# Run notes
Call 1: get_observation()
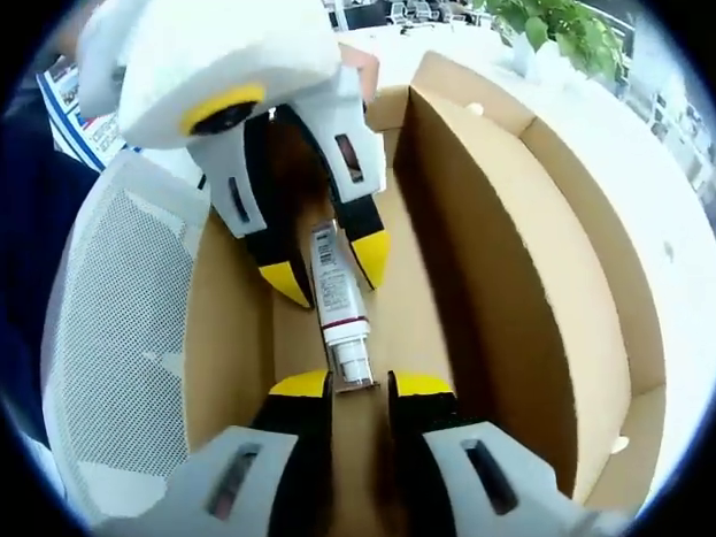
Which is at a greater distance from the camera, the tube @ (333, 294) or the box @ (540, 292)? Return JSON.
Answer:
{"estimate": "tube"}
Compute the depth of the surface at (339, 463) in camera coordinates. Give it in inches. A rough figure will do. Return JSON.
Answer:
{"estimate_in": 5}
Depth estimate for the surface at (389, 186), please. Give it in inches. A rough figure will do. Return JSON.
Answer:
{"estimate_in": 9}
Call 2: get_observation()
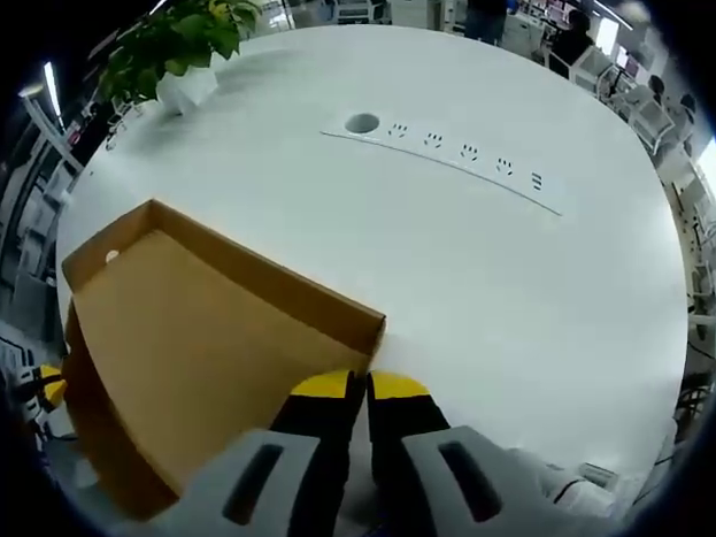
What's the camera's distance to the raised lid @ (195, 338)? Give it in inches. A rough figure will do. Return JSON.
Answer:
{"estimate_in": 6}
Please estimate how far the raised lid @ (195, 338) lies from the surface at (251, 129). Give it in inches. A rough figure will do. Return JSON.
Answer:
{"estimate_in": 11}
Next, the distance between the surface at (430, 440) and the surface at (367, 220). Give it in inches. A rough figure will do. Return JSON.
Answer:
{"estimate_in": 7}
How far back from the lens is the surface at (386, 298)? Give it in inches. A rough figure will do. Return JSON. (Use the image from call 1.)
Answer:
{"estimate_in": 7}
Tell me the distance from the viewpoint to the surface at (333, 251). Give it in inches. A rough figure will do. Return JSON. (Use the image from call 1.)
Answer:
{"estimate_in": 6}
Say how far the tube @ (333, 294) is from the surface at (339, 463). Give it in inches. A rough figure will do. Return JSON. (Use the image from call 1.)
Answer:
{"estimate_in": 5}
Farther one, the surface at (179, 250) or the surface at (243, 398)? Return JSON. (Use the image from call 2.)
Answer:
{"estimate": "surface at (179, 250)"}
